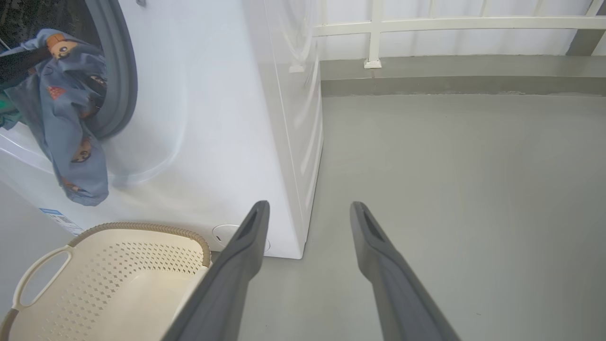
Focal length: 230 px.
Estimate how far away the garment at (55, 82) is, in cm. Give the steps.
True span ≈ 17.3 cm
Edges: (54, 29), (57, 178)
Span in the image = √((57 - 54)² + (178 - 29)²) = 149 px
Distance from the camera = focal length · true span / span in the image = 230 · 17.3 / 149 = 26.7 cm
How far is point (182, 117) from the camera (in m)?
0.25
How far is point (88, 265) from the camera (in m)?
0.42
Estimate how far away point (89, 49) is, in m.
0.25
